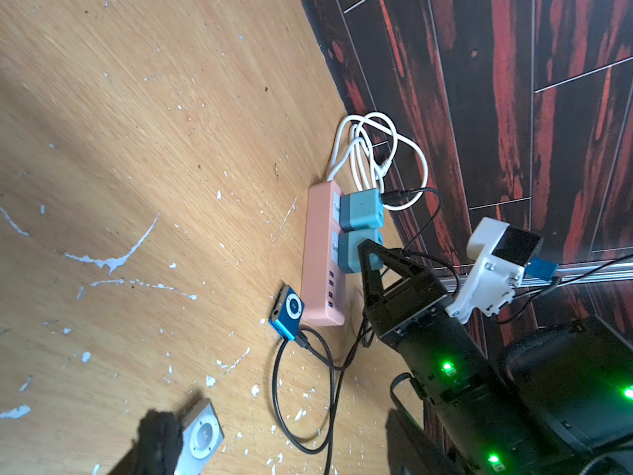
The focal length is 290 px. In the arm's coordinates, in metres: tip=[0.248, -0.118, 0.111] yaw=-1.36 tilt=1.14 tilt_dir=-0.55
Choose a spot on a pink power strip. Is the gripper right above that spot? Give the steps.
Pink power strip: pixel (323, 278)
Going straight down, the gripper lands at: (108, 394)
Offset right in the picture ≈ 0.191 m
Offset up in the picture ≈ 0.084 m
Picture right, in the arm's axes = (cos(yaw), sin(yaw)) = (cos(-1.36), sin(-1.36)) = (0.209, -0.978)
Picture up, in the arm's axes = (-sin(yaw), cos(yaw)) = (0.978, 0.209)
Move = offset right × picture right + offset up × picture up = 0.191 × (0.209, -0.978) + 0.084 × (0.978, 0.209) = (0.122, -0.169) m
Goal = tip + move = (0.248, -0.118) + (0.122, -0.169) = (0.370, -0.287) m
Distance to move = √(0.122² + (-0.169)²) = 0.208 m
Lined up (within 0.02 m)? 0.208 ≥ 0.02, so no
